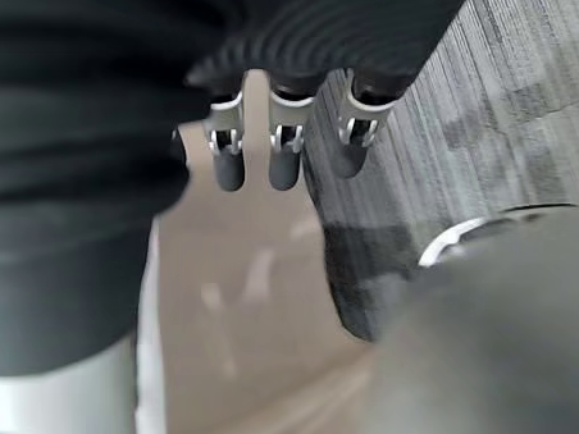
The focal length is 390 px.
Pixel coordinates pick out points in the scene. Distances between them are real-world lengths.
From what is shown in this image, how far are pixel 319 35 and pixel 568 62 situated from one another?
2.028ft

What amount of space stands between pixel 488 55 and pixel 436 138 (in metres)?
0.124

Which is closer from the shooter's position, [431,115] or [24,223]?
[24,223]

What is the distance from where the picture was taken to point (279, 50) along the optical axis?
0.249ft

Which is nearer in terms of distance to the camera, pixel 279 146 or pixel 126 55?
pixel 126 55

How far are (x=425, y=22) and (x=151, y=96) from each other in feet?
0.192

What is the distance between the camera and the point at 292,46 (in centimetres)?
7.6

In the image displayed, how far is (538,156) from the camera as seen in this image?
576mm

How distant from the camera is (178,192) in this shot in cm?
6.1

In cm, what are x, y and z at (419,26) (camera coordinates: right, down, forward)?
(2.5, -3.8, 8.4)

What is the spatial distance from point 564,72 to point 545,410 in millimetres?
558

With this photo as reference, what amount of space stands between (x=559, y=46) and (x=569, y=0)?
0.057 meters

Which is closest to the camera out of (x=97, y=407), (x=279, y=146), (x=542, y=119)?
(x=97, y=407)

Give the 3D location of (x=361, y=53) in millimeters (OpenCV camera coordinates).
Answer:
(15, -34, 87)

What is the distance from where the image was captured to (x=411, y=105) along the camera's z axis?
0.633 meters

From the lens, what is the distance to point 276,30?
71 millimetres

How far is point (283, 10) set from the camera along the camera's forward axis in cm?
6.7

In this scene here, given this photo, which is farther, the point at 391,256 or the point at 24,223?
the point at 391,256

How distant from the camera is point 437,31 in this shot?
3.47 inches

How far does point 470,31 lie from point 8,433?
686 mm

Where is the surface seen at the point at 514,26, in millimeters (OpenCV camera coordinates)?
(297, -255, 581)

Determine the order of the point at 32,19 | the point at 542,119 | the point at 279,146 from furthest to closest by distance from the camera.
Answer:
the point at 542,119, the point at 279,146, the point at 32,19

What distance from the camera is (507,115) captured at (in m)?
0.587
